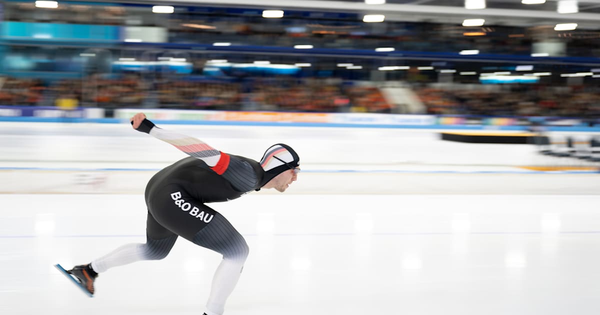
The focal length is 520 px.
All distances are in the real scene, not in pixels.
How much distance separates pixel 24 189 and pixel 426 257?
12.8 feet

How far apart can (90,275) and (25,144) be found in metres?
7.33

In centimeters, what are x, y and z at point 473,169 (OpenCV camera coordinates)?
(251, 18, 750)

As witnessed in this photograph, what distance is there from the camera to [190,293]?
251 cm

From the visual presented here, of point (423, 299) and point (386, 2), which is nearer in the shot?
point (423, 299)

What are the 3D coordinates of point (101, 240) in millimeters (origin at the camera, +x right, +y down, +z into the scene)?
(-1326, 557, 3479)

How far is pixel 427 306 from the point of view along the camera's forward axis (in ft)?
7.91

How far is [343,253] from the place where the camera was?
337 centimetres

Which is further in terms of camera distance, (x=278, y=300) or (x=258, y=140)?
(x=258, y=140)

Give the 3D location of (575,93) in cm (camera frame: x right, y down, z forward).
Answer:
(1155, -267, 2178)

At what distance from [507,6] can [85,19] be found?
15794mm

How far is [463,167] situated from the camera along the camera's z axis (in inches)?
302

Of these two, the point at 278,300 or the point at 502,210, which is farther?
the point at 502,210

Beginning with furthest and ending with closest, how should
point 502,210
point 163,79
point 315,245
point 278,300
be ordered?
point 163,79, point 502,210, point 315,245, point 278,300

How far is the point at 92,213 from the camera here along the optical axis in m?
4.33

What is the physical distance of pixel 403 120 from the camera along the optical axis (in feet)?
57.0

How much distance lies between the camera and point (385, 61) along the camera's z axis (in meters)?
21.4

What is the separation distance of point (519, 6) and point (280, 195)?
59.6 ft

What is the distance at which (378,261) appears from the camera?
3.18 metres

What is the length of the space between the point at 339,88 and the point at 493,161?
39.9 feet

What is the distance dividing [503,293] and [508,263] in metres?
0.61

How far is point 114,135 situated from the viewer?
425 inches

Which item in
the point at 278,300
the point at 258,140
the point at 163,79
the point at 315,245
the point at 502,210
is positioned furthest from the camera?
the point at 163,79
